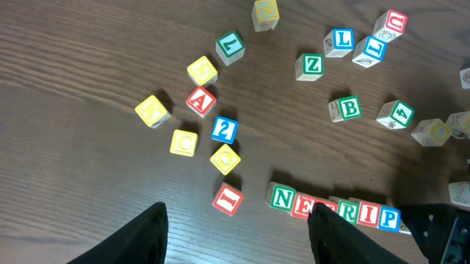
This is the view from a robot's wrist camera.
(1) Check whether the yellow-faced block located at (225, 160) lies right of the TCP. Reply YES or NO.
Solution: NO
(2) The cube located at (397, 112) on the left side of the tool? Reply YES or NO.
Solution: NO
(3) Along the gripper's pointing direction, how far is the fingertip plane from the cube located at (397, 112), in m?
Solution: about 0.24 m
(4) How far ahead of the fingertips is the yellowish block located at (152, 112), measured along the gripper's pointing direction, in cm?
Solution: about 21 cm
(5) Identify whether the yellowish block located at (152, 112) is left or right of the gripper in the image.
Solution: left
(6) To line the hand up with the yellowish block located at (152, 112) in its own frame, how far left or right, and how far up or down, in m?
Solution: left 0.11 m and down 0.04 m
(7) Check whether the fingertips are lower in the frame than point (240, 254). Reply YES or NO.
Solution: NO
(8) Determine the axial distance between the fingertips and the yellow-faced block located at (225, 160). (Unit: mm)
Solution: about 189 mm
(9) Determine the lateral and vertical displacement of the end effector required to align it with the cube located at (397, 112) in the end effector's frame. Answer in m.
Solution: right 0.23 m and down 0.05 m
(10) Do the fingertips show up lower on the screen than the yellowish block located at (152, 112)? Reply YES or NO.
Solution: YES
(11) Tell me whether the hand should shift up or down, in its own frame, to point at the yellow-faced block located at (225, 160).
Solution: down
